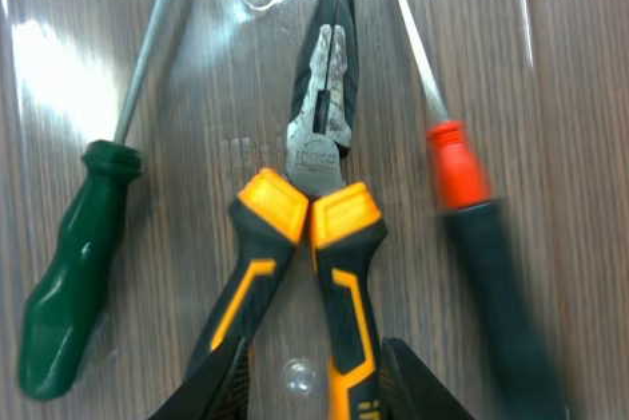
Operator: Tell me whether the red-collared dark-handled screwdriver near (478,268) is left or right of the end effector.
Robot: right
Operator: Robot, is the green-handled screwdriver near (72,321) under 30mm from your finger tips? Answer yes or no.
Robot: no
Operator: Let me know the depth of the red-collared dark-handled screwdriver near (478,268).
Robot: 128mm
